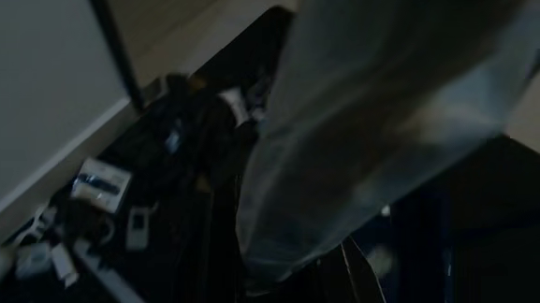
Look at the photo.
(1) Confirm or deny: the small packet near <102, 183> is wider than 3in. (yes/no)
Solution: yes
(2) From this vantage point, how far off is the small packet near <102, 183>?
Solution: 72.4cm
